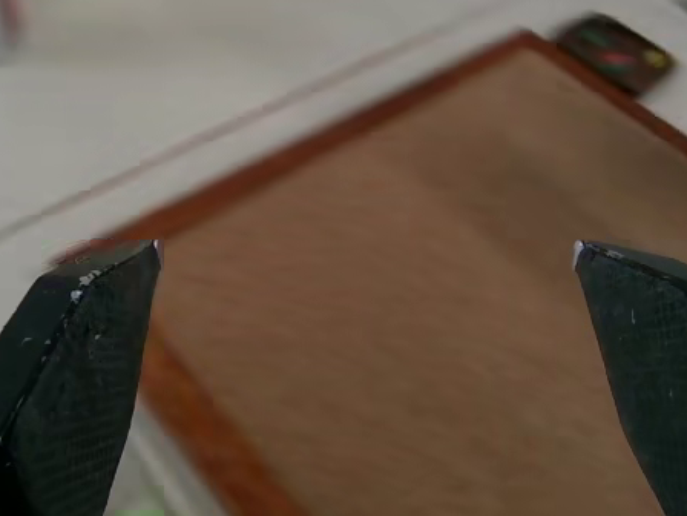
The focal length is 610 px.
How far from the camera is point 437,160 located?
359 millimetres

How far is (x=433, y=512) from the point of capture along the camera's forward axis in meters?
0.243

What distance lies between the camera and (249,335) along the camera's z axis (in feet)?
0.876

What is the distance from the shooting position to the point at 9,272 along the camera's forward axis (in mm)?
263

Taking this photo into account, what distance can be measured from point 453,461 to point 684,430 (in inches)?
7.43

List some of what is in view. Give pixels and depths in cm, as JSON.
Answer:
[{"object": "dark brown tray", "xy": [611, 49], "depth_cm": 47.5}]

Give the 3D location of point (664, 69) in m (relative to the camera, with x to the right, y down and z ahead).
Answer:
(0.249, -0.146, 0.472)

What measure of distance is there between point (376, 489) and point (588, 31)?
409 mm

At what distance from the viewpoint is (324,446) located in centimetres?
24.7

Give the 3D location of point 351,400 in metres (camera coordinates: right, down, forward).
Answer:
(0.003, 0.059, 0.261)

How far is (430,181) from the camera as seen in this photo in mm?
347

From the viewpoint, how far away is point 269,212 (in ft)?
1.008

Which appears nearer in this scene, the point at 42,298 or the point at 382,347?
the point at 42,298

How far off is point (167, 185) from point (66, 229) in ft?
0.180

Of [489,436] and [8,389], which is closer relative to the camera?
[8,389]

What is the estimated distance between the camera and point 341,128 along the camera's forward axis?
13.99 inches

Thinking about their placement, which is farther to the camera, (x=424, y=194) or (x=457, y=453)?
(x=424, y=194)

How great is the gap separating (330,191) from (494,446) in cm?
14.8
